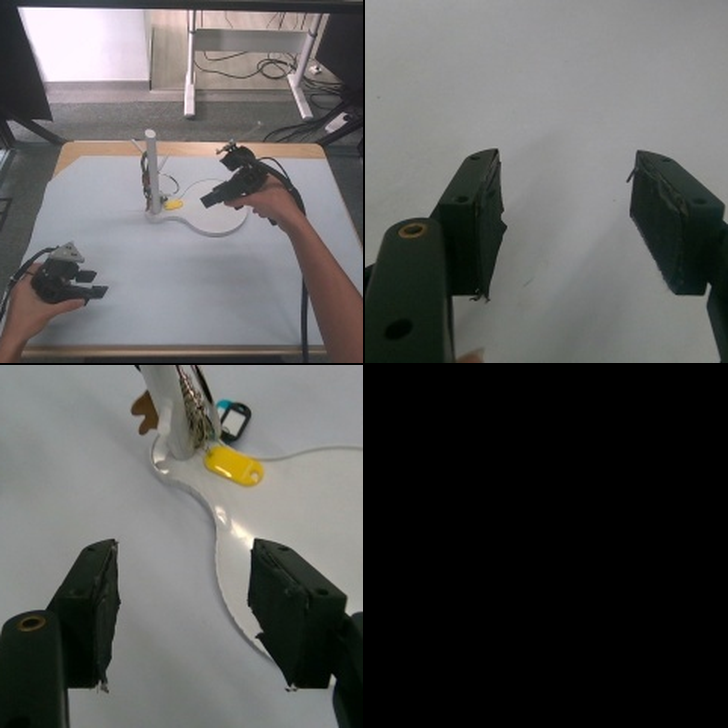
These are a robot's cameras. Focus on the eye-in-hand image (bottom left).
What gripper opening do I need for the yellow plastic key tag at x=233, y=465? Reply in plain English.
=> The physical width of the yellow plastic key tag at x=233, y=465 comes out to 0.9 inches.
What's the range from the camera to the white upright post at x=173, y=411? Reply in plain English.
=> As far as I can tell, the white upright post at x=173, y=411 is 8.5 inches from the camera.
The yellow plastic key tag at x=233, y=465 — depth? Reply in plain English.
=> The z-distance from the camera to the yellow plastic key tag at x=233, y=465 is 10.4 inches.
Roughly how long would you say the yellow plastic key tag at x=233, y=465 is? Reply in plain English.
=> Along its longest axis, the yellow plastic key tag at x=233, y=465 measures 1.9 inches.
